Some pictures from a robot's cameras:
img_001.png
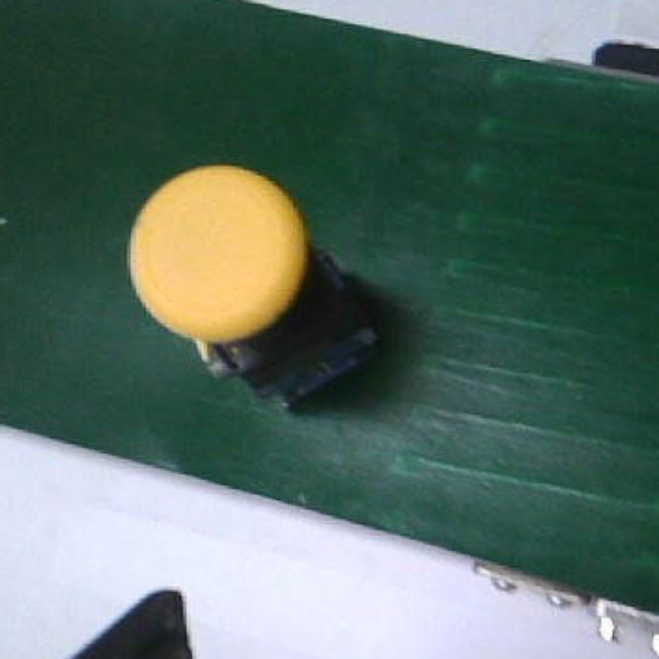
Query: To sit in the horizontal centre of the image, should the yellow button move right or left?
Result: right
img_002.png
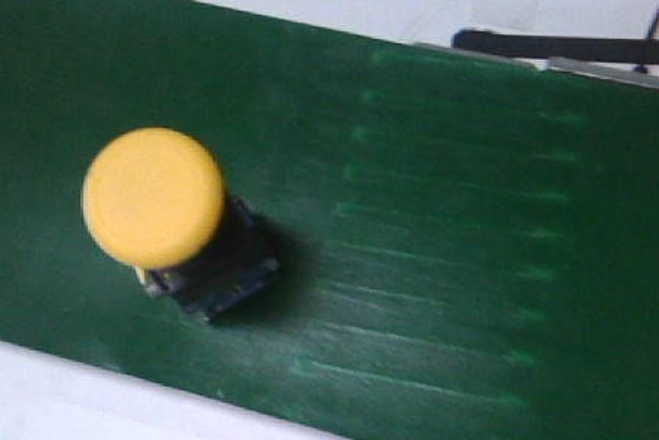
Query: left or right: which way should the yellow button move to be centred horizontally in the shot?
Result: right
